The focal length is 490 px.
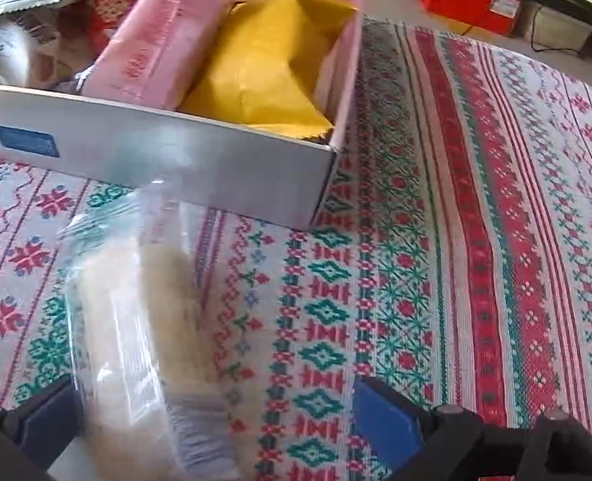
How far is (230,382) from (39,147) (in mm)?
125

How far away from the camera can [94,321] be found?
13.5 centimetres

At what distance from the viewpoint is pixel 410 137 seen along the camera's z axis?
0.247 meters

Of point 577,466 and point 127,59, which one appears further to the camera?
point 127,59

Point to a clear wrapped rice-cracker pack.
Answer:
[146, 352]

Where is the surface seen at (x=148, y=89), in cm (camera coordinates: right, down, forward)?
(-5.5, -5.9, 17.5)

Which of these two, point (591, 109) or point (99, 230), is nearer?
point (99, 230)

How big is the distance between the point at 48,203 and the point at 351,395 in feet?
0.468

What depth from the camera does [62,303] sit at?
16.1 centimetres

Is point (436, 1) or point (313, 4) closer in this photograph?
point (313, 4)

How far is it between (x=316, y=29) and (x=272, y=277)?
11.4 cm

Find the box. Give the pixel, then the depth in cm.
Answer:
(92, 134), 17.3 cm

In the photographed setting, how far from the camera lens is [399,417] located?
0.109 meters

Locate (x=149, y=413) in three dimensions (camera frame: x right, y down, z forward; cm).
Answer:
(-3.6, 4.3, 11.2)

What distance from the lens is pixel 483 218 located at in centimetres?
22.4

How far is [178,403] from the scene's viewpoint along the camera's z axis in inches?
4.56

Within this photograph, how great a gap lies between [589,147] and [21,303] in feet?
1.127

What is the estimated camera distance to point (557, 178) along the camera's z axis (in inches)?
10.12

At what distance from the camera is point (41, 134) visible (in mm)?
176
